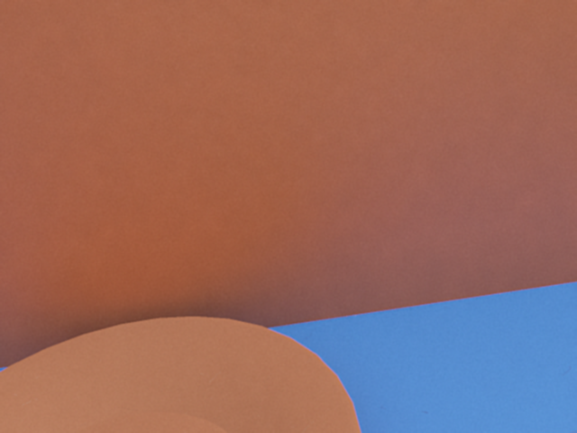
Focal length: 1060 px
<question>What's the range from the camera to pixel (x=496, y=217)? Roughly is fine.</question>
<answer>The camera is 41 cm from pixel (x=496, y=217).</answer>
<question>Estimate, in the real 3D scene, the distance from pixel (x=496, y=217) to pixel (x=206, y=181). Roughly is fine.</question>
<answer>Approximately 11 cm.</answer>
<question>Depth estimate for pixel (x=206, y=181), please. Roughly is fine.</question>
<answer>About 41 cm.</answer>
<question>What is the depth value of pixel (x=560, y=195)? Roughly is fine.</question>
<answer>It's roughly 40 cm from the lens.</answer>
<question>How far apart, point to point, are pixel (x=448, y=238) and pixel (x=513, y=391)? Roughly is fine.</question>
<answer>Best guess: 7 cm.</answer>
